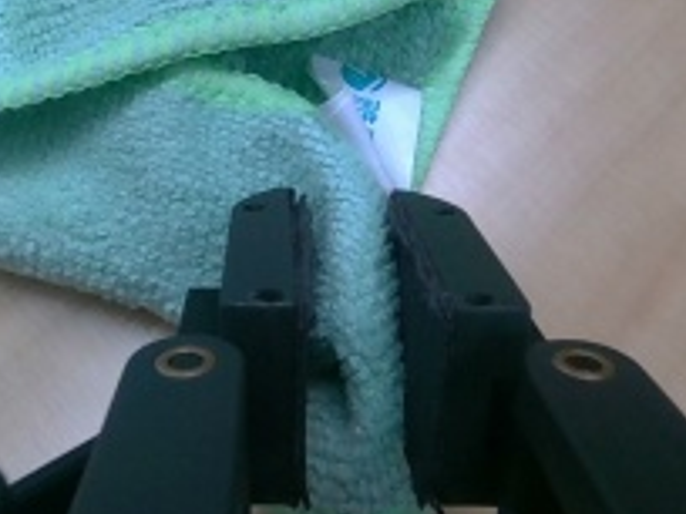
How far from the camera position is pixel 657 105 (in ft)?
0.45

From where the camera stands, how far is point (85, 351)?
111mm

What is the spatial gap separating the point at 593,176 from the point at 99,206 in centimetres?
8.4

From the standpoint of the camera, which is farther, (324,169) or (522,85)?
(522,85)

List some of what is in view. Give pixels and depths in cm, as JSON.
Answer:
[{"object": "small white sewn-in label", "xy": [374, 115], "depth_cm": 11.3}, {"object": "crumpled mint-green microfibre cloth", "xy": [92, 48], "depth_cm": 9.4}]

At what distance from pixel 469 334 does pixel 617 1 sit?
0.10 meters

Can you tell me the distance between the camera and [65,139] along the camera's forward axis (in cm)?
10.0

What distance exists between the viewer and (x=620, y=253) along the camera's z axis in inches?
4.94

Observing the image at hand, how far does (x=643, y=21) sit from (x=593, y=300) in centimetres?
6.0

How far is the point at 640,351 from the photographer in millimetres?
119

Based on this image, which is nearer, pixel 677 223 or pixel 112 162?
pixel 112 162

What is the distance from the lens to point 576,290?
4.82 inches

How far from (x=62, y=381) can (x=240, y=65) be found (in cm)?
5.5

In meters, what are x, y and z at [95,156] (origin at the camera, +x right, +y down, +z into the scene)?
(-0.034, -0.014, 0.099)

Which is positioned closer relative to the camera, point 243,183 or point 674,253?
point 243,183

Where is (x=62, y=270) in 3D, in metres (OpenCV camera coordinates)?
(-0.039, 0.002, 0.100)

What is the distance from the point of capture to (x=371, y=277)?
9.4 centimetres

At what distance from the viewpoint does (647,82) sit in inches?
5.49
